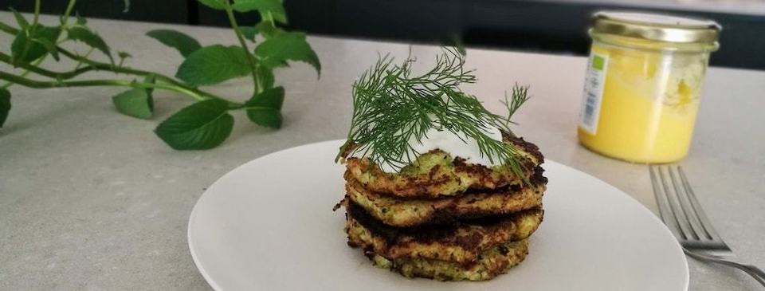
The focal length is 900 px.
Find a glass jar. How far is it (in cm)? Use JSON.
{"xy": [645, 85], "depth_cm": 52.5}
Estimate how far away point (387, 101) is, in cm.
41.7
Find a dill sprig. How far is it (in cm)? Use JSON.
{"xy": [422, 111], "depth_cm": 40.0}
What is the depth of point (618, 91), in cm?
53.6
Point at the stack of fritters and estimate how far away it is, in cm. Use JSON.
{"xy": [445, 214], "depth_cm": 38.4}
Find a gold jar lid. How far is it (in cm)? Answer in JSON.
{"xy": [656, 27], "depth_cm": 49.9}
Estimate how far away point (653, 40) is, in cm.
50.2
